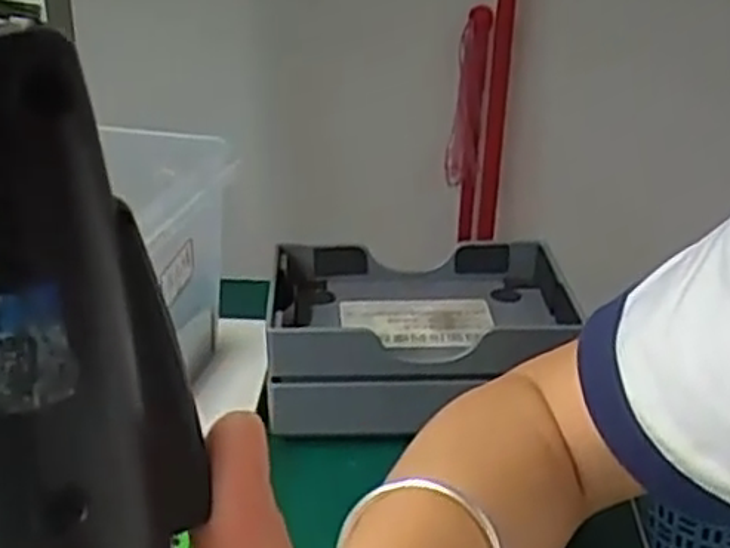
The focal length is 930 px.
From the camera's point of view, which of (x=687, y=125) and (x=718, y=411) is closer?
(x=718, y=411)

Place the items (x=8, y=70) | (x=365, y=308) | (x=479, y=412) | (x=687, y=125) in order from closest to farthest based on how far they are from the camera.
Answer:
(x=8, y=70) → (x=479, y=412) → (x=365, y=308) → (x=687, y=125)

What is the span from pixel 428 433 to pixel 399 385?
9.6 centimetres

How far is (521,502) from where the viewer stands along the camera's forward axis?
0.335 meters

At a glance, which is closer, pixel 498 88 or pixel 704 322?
pixel 704 322

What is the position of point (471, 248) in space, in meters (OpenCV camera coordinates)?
(0.059, -0.014, 0.520)

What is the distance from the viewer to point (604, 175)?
3.406 ft

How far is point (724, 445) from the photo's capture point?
0.292 m

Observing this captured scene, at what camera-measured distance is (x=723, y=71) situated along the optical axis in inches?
41.26

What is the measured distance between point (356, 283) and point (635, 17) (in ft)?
2.011

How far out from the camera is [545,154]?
1.013m

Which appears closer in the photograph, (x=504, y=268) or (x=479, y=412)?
(x=479, y=412)

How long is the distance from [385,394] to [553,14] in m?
0.630

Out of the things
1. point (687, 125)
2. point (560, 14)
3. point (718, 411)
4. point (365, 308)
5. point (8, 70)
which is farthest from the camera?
point (687, 125)

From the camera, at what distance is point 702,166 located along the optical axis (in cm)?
107.5

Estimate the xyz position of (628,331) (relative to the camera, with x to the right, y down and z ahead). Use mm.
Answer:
(91, 20, 325)

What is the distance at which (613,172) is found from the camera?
1.040 m

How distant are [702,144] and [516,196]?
0.234 metres

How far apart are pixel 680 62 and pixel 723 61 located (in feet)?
0.184

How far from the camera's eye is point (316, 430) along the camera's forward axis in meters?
0.457

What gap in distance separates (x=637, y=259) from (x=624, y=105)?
7.36 inches

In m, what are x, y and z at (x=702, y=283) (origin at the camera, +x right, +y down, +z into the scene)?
(0.110, 0.003, 0.305)

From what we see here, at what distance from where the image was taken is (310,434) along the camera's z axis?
1.505 feet
